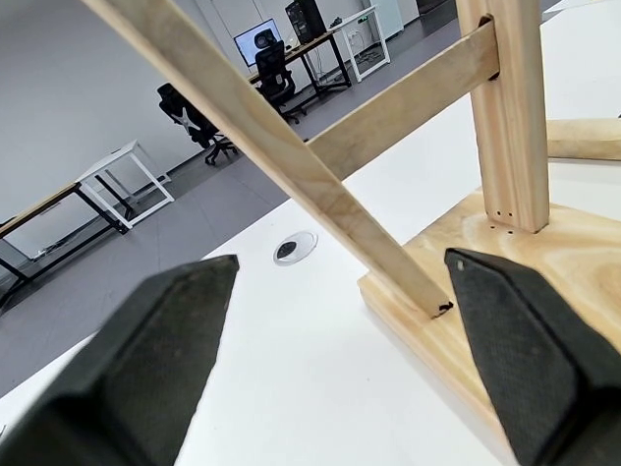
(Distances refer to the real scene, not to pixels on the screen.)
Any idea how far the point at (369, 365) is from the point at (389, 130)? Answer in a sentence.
A string stretched from the point at (369, 365) to the point at (389, 130) would measure 15.7 centimetres.
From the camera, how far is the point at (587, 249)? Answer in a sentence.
The point at (587, 249) is at a depth of 18.4 centimetres.
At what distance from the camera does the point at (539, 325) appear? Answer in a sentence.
The point at (539, 325) sits 5.3 centimetres from the camera.
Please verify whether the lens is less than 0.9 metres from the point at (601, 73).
Yes.
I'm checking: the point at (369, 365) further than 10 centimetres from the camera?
Yes.
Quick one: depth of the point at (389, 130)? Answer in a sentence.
From the lens, the point at (389, 130) is about 16.5 centimetres away.
